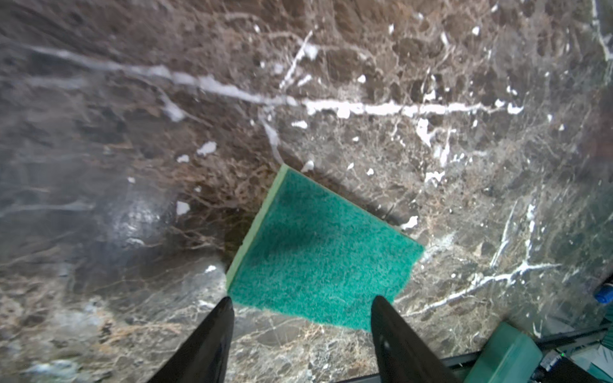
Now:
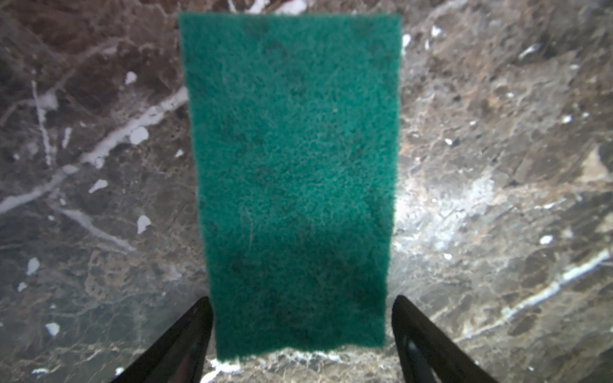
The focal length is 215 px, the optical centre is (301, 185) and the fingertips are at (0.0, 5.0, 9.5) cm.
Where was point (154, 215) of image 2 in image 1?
[317, 165]
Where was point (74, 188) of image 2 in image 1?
[284, 115]
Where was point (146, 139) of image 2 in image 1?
[345, 118]
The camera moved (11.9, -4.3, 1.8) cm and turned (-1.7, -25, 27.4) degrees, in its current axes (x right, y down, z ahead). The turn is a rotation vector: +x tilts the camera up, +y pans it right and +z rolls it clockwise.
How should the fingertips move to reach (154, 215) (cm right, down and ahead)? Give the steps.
Match in image 1: (317, 165)
Lens distortion: small
Corrected for the turn = (317, 165) rotated by (1.7, 25, -27.4) degrees = (402, 126)
Disparity in x = 402 - 154 = 248 px
Pixels from centre = 402 - 301 = 101 px
Depth = (focal length * move right - pixels from centre * move ahead) / disparity = (215 * 11.9 - 101 * 1.8) / 248 = (2558.5 - 181.8) / 248 = 2376.7 / 248 = 9.6 cm
Right of the camera = (x - centre x) * depth / focal length = (154 - 301) * 9.6 / 215 = -6.6 cm
Down from the camera = (y - centre y) * depth / focal length = (215 - 185) * 9.6 / 215 = 1.3 cm
From the fingertips = (right, down, depth) - fingertips = (-6.6, 1.3, 9.6) - (0.0, 5.0, 9.5) = (-6.6, -3.7, 0.1) cm
Between the fingers? no
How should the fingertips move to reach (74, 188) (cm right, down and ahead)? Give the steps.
Match in image 1: (284, 115)
Lens distortion: small
Corrected for the turn = (284, 115) rotated by (1.7, 25, -27.4) degrees = (343, 100)
Disparity in x = 343 - 74 = 269 px
Pixels from centre = 343 - 301 = 42 px
Depth = (focal length * move right - pixels from centre * move ahead) / disparity = (215 * 11.9 - 42 * 1.8) / 269 = (2558.5 - 75.6) / 269 = 2482.9 / 269 = 9.2 cm
Right of the camera = (x - centre x) * depth / focal length = (74 - 301) * 9.2 / 215 = -9.7 cm
Down from the camera = (y - centre y) * depth / focal length = (188 - 185) * 9.2 / 215 = 0.1 cm
From the fingertips = (right, down, depth) - fingertips = (-9.7, 0.1, 9.2) - (0.0, 5.0, 9.5) = (-9.7, -4.9, -0.3) cm
Between the fingers? no
